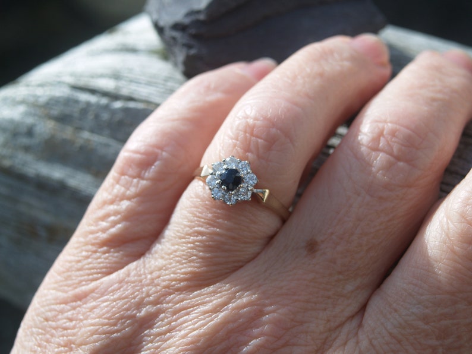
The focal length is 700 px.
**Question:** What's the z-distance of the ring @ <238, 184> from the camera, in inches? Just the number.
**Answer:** 5.4

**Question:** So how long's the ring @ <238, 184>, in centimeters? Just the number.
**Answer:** 2.0

